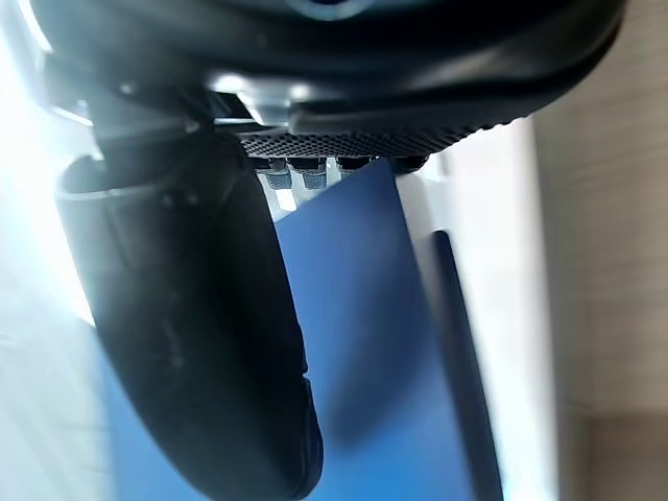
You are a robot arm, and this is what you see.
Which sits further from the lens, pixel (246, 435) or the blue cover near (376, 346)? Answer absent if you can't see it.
The blue cover near (376, 346)
